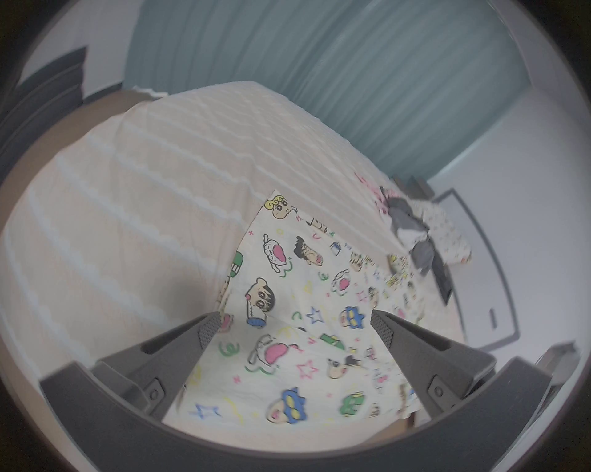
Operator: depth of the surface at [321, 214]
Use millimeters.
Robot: about 347 millimeters
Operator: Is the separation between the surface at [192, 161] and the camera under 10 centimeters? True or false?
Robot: false
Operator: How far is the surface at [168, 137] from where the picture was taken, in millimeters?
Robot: about 224 millimeters
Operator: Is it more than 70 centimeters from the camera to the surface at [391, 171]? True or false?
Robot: true
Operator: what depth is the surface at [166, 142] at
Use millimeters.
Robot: about 216 millimeters
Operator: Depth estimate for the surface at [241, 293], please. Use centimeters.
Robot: about 16.8 centimeters
